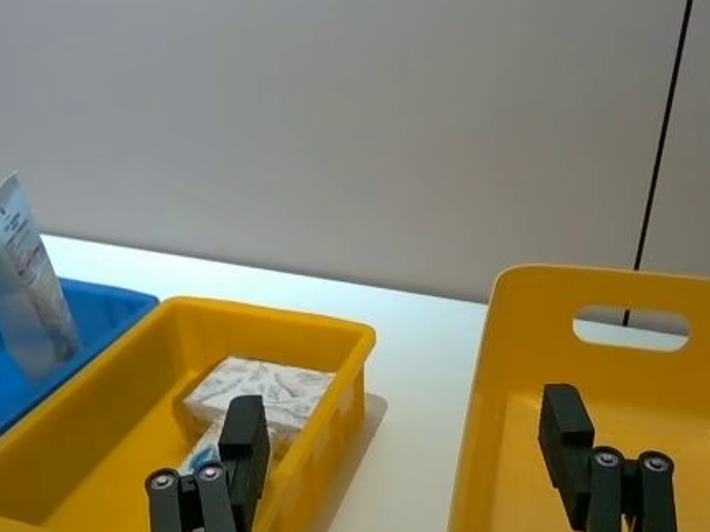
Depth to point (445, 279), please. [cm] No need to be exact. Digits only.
66

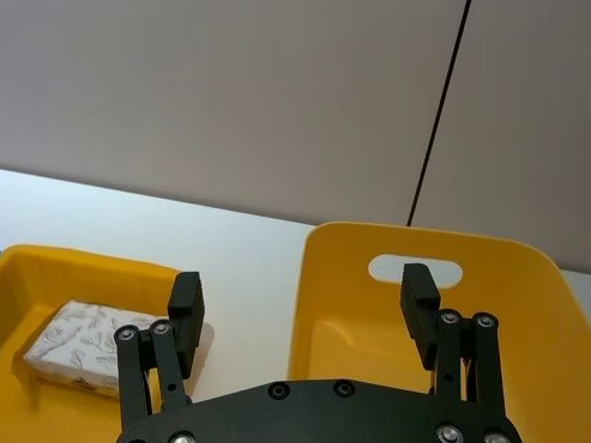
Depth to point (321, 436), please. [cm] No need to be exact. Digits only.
11

